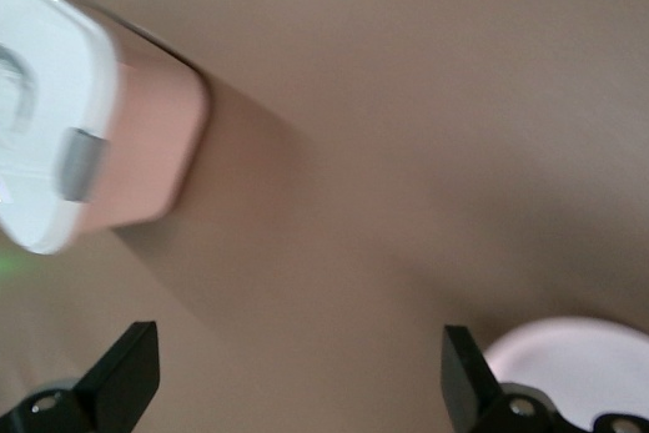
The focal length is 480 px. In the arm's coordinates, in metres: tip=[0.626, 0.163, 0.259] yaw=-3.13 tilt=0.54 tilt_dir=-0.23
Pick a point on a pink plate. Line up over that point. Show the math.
Pink plate: pixel (614, 371)
Going straight down, the gripper lands at: (483, 234)
Error right in the picture ≈ 0.092 m
Error up in the picture ≈ -0.091 m
Picture right, in the arm's axes = (cos(yaw), sin(yaw)) = (cos(-3.13), sin(-3.13)) = (-1.000, -0.012)
Picture up, in the arm's axes = (-sin(yaw), cos(yaw)) = (0.012, -1.000)
Move = error right · picture right + error up · picture up = 0.092 · (-1.000, -0.012) + (-0.091) · (0.012, -1.000) = (-0.093, 0.090) m
Target = tip + move = (0.626, 0.163) + (-0.093, 0.090) = (0.533, 0.253) m
Distance to move = √((-0.093)² + 0.090²) = 0.129 m
Lined up already (within 0.02 m)? 0.129 ≥ 0.02, so no
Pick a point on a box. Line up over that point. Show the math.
Box: pixel (34, 109)
Going straight down, the gripper lands at: (483, 234)
Error right in the picture ≈ -0.411 m
Error up in the picture ≈ 0.119 m
Picture right, in the arm's axes = (cos(yaw), sin(yaw)) = (cos(-3.13), sin(-3.13)) = (-1.000, -0.012)
Picture up, in the arm's axes = (-sin(yaw), cos(yaw)) = (0.012, -1.000)
Move = error right · picture right + error up · picture up = -0.411 · (-1.000, -0.012) + 0.119 · (0.012, -1.000) = (0.412, -0.114) m
Target = tip + move = (0.626, 0.163) + (0.412, -0.114) = (1.038, 0.049) m
Distance to move = √(0.412² + (-0.114)²) = 0.427 m
Lined up already (within 0.02 m)? 0.427 ≥ 0.02, so no
